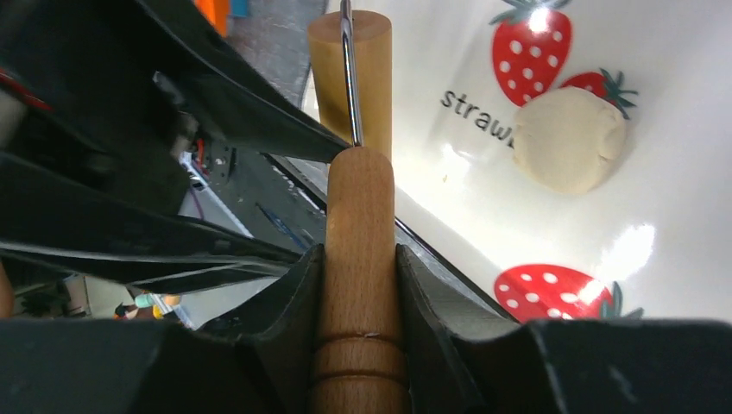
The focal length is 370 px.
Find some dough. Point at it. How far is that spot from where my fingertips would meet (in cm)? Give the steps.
Where the fingertips would meet: at (361, 251), depth ≈ 14.9 cm
Dough: at (571, 124), depth ≈ 20.3 cm
Ahead = object depth − fingertip depth = 20.3 − 14.9 = 5.4 cm
Right of the fingertips ≈ 11.5 cm
Down from the fingertips ≈ -6.3 cm
Total distance = √(ahead² + right² + down²) = √(5.4² + 11.5² + (-6.3)²) = 14.2 cm
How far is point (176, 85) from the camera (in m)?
0.158
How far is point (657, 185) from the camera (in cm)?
19.7
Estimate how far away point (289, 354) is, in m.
0.084
